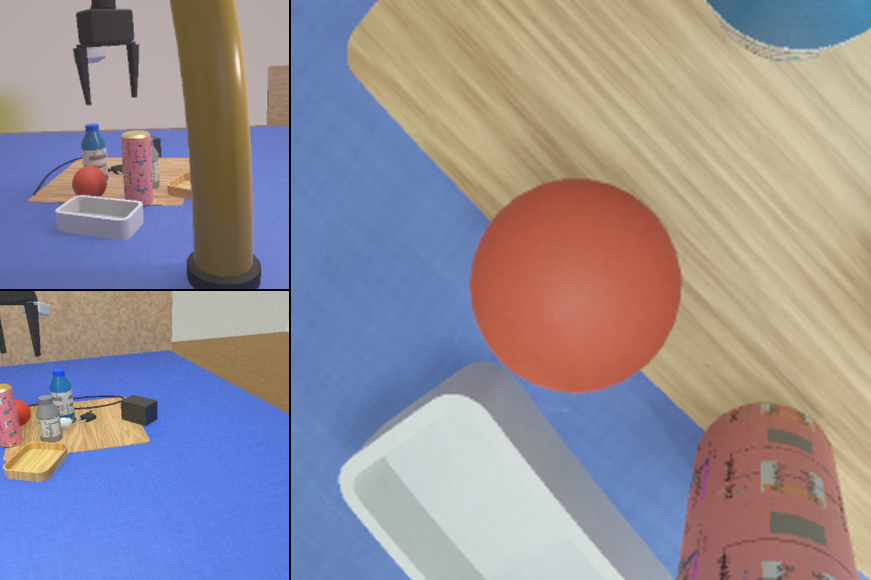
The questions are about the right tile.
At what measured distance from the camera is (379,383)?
308mm

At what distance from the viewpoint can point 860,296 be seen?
25.4 cm

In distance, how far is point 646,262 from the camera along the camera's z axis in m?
0.215

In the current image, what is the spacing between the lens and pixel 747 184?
25.3 centimetres

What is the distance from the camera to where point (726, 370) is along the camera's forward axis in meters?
0.272
